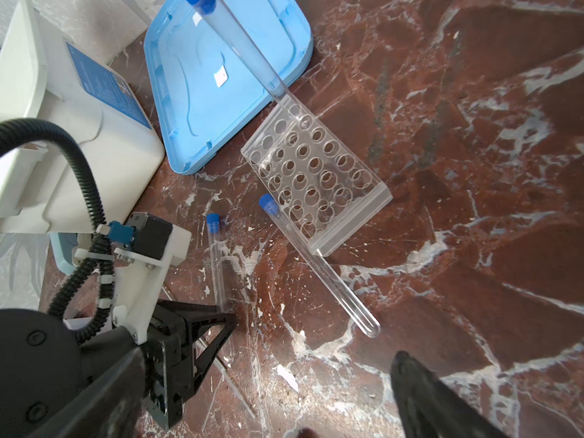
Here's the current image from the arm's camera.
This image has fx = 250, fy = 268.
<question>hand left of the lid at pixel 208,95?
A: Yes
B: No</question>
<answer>B: No</answer>
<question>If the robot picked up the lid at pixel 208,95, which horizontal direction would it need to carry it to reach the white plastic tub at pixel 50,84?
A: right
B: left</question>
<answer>B: left</answer>
